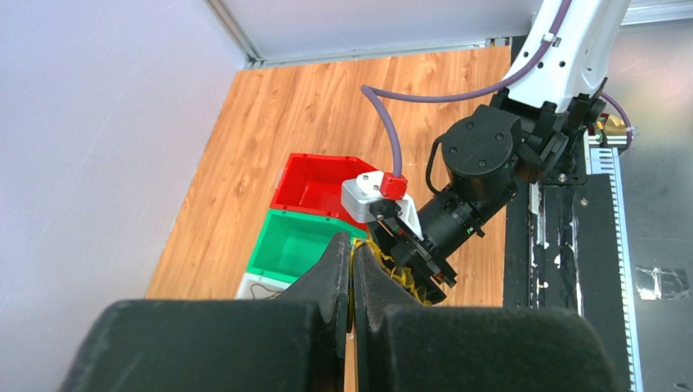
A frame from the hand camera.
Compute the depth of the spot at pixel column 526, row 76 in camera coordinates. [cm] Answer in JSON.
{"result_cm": 33.9}
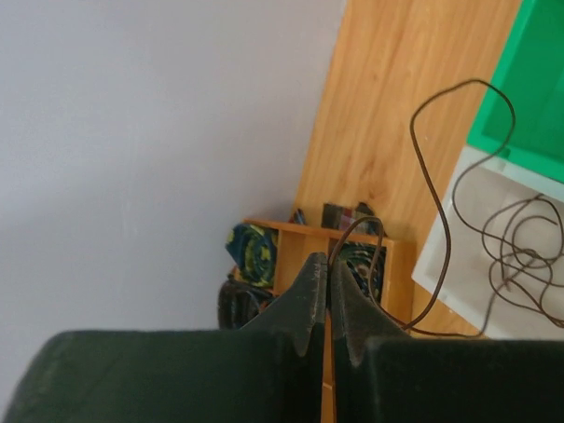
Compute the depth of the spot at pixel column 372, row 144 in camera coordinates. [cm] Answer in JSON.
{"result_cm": 48.4}
